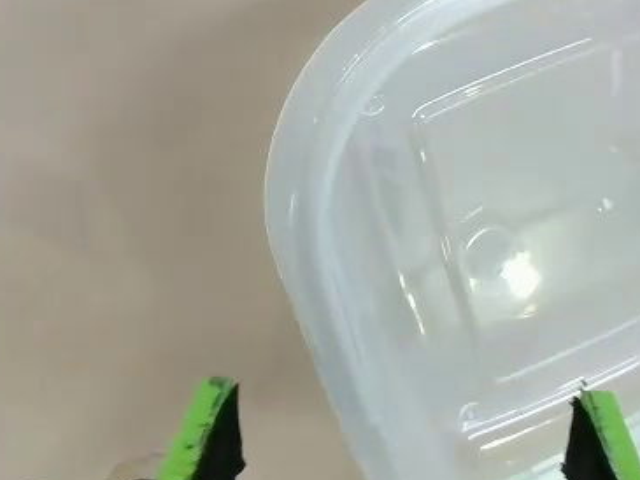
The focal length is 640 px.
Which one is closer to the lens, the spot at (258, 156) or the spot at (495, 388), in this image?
The spot at (258, 156)
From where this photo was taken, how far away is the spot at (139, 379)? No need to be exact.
0.21 m
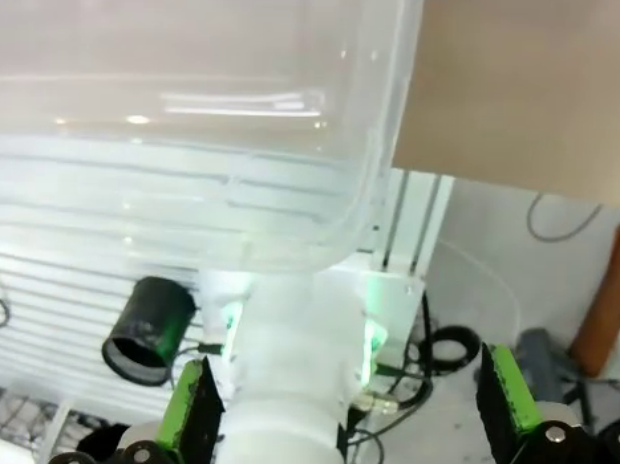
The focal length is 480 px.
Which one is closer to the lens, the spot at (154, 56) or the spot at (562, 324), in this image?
The spot at (154, 56)
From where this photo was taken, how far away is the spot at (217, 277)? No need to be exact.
0.53 m
